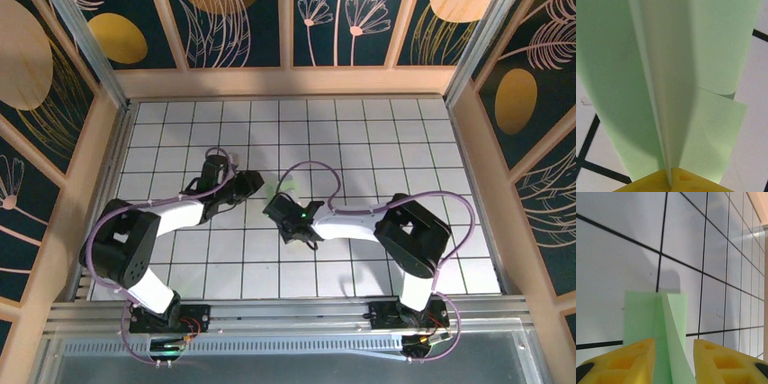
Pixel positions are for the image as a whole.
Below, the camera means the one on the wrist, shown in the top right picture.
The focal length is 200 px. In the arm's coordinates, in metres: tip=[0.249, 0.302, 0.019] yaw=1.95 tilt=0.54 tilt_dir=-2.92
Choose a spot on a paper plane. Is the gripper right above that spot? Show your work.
Paper plane: at (632, 86)
Where the gripper would land: (668, 174)
Gap right in the image ≈ -0.018 m
Gap up in the image ≈ 0.047 m
Image right, in the arm's axes = (cos(yaw), sin(yaw)) = (cos(1.95), sin(1.95)) = (-0.370, 0.929)
Image up, in the arm's axes = (-sin(yaw), cos(yaw)) = (-0.929, -0.370)
Move = gap right × image right + gap up × image up = -0.018 × (-0.370, 0.929) + 0.047 × (-0.929, -0.370) = (-0.037, -0.034) m
New position = tip + move = (0.249, 0.302) + (-0.037, -0.034) = (0.212, 0.268) m
Length of the move = √((-0.037)² + (-0.034)²) = 0.050 m
Lined up (within 0.02 m)? 0.050 ≥ 0.02, so no
